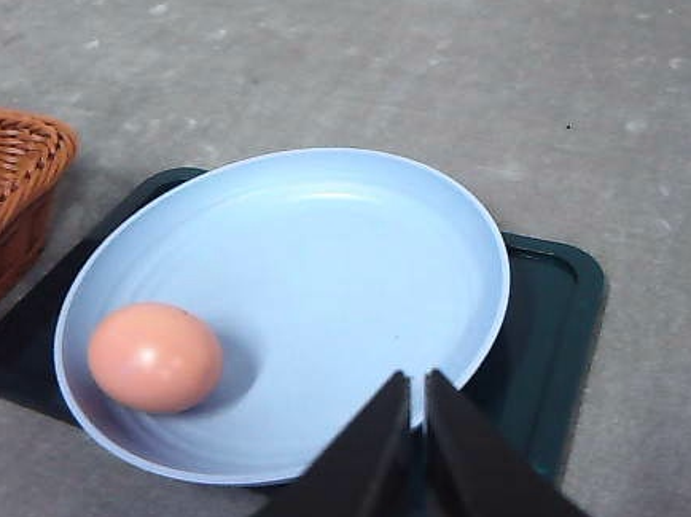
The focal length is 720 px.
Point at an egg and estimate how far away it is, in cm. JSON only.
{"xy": [155, 357], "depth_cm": 27.9}
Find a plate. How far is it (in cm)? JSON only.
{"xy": [339, 268], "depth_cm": 36.1}
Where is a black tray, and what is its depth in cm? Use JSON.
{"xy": [526, 387], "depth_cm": 30.8}
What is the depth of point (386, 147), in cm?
45.3
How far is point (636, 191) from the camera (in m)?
0.405
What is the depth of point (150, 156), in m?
0.461
